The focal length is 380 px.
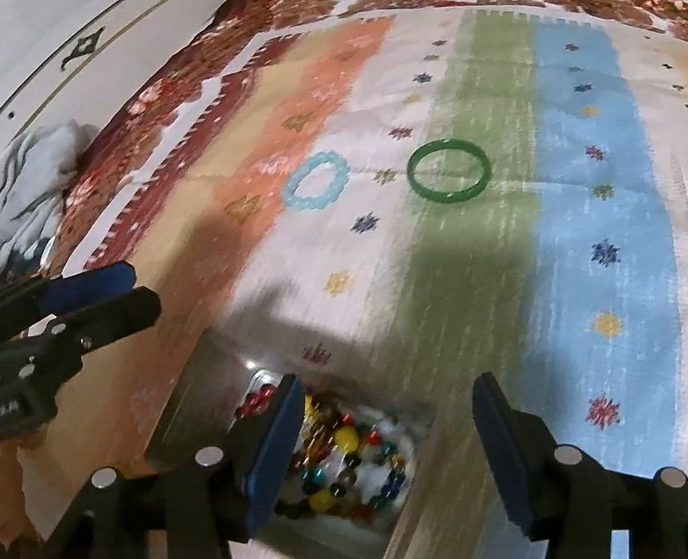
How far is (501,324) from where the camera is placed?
227 mm

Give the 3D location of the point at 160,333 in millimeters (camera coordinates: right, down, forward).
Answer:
(-163, 46, 304)

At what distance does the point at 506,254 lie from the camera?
0.827ft

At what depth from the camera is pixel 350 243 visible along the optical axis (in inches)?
11.73

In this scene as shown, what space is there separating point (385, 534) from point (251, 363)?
13.5 centimetres

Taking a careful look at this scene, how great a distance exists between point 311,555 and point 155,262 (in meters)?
0.319

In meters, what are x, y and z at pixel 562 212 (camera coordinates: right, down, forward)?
(0.167, -0.054, 0.253)

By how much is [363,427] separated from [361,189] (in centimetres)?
20.4

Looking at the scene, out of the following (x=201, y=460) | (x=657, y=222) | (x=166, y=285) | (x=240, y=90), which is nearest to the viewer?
(x=201, y=460)

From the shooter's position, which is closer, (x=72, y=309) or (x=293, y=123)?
(x=72, y=309)

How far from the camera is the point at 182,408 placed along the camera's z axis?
198mm

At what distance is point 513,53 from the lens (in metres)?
0.387

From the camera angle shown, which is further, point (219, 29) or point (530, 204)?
point (219, 29)

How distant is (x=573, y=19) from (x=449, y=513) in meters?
0.669

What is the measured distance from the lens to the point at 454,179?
30.3 cm

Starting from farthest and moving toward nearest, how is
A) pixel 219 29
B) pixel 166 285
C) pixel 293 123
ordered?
pixel 219 29
pixel 293 123
pixel 166 285

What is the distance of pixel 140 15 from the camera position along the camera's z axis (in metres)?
0.704

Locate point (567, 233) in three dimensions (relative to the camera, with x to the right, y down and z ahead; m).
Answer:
(0.164, -0.035, 0.243)

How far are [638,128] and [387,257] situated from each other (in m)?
0.292

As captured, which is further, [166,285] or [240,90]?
[240,90]

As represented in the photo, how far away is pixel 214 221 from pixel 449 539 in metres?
0.341

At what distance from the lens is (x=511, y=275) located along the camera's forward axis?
0.242 metres

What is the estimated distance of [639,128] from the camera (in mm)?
269
